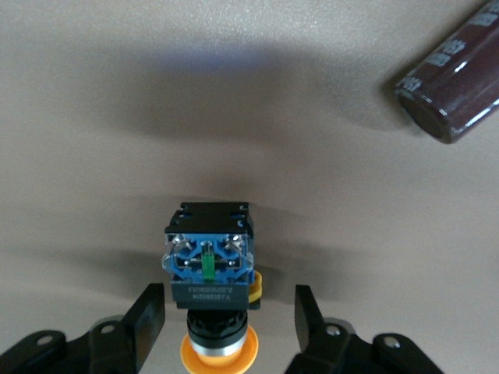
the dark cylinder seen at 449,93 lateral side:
Right
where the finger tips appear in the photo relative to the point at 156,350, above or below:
Above
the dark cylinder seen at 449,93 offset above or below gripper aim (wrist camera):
Up by 9.8 cm
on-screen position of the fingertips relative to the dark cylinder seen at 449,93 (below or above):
Below
